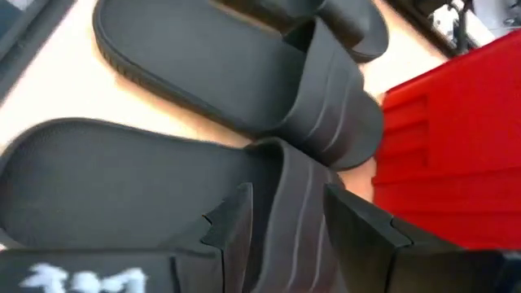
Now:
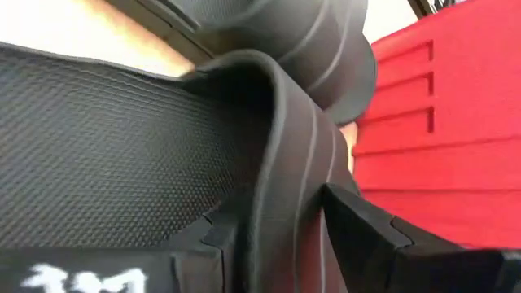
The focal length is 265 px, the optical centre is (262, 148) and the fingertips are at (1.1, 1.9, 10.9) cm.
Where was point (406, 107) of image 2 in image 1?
[410, 147]
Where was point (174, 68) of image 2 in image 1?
[242, 145]
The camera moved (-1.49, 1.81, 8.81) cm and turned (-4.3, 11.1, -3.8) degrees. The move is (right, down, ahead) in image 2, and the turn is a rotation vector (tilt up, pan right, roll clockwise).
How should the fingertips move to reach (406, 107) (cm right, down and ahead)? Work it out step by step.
In image 1: (410, 147)
Lens distortion: small
With the camera's turn undone = (410, 147) rotated by (4.3, -11.1, 3.8) degrees = (349, 135)
Parallax in x = 349 - 406 = -57 px
Pixels from centre = 349 - 262 = 87 px
Depth = (focal length × move right - pixels from centre × move ahead) / parallax = (265 × (-1.49) - 87 × 8.81) / (-57) = (-394.85 - 766.47) / (-57) = -1161.32 / (-57) = 20.4 cm
Right of the camera = (x - centre x) × depth / focal length = (406 - 262) × 20.4 / 265 = 11.1 cm
Down from the camera = (y - centre y) × depth / focal length = (107 - 148) × 20.4 / 265 = -3.2 cm
Offset = (right, down, depth) - fingertips = (11.1, -3.2, 20.4) - (1.1, 1.9, 10.9) = (10.0, -5.1, 9.5) cm
Between the fingers? no
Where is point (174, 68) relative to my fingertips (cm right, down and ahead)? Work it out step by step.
In image 1: (242, 145)
Lens distortion: small
With the camera's turn undone = (242, 145) rotated by (4.3, -11.1, 3.8) degrees = (190, 121)
Parallax in y = 121 - 68 = 53 px
Pixels from centre = 121 - 148 = -27 px
Depth = (focal length × move down - pixels from centre × move ahead) / parallax = (265 × 1.81 - (-27) × 8.81) / 53 = (479.65 - (-237.87)) / 53 = 717.52 / 53 = 13.5 cm
Right of the camera = (x - centre x) × depth / focal length = (174 - 262) × 13.5 / 265 = -4.5 cm
Down from the camera = (y - centre y) × depth / focal length = (68 - 148) × 13.5 / 265 = -4.1 cm
Offset = (right, down, depth) - fingertips = (-4.5, -4.1, 13.5) - (1.1, 1.9, 10.9) = (-5.6, -6.0, 2.6) cm
Between the fingers? no
